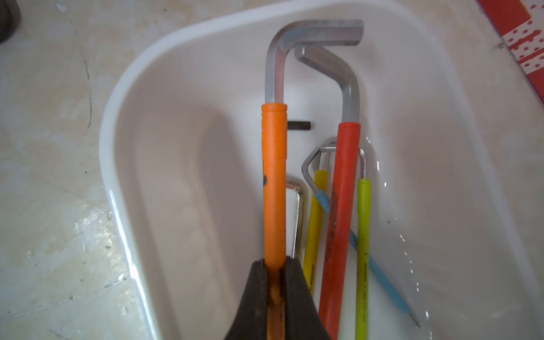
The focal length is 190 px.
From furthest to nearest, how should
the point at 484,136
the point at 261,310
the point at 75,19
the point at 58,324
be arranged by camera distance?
the point at 484,136
the point at 75,19
the point at 58,324
the point at 261,310

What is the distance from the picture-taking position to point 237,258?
0.14 m

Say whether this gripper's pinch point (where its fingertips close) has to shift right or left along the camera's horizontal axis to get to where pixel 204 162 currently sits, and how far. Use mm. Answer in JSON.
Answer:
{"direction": "left", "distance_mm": 52}

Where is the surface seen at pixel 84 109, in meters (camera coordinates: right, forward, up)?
(-0.138, 0.139, 0.040)

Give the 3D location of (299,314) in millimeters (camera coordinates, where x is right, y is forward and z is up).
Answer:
(9, 63, -45)

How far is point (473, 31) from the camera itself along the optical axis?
0.636 ft

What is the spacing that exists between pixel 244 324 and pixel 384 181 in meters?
0.14

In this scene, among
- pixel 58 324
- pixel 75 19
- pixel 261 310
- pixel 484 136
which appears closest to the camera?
pixel 261 310

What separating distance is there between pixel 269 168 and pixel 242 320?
0.05m

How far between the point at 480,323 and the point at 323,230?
10.8cm

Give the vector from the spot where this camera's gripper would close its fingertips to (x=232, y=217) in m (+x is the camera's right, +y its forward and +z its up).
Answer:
(-0.031, 0.048, 0.016)

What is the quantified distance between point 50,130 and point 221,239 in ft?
0.46

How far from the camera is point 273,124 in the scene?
8.3 centimetres

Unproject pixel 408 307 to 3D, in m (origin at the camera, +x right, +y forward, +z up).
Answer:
(0.109, 0.152, -0.104)

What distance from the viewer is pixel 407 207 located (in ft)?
0.49

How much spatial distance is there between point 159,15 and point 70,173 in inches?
5.12

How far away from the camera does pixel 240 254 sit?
141 mm

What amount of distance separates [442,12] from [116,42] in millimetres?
300

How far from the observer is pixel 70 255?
128mm

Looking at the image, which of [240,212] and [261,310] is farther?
[240,212]

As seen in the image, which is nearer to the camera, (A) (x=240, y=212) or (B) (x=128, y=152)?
(B) (x=128, y=152)

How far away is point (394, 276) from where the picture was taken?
0.506ft

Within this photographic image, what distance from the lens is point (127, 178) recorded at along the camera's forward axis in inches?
3.17

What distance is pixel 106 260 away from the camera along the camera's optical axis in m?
0.13

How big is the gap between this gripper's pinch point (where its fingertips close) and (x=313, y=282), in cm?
6.3

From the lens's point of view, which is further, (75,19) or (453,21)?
(453,21)

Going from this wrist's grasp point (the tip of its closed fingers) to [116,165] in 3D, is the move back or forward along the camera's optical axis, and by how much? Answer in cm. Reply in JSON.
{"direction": "back", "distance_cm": 1.9}
